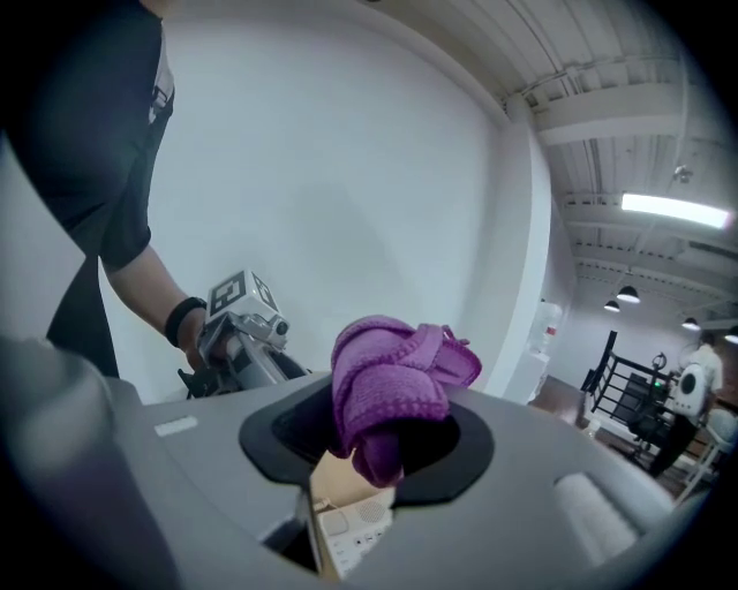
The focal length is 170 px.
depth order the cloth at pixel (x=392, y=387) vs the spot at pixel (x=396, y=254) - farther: the spot at pixel (x=396, y=254)
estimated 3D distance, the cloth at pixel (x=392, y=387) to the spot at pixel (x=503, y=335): 45 inches
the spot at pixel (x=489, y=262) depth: 39 inches
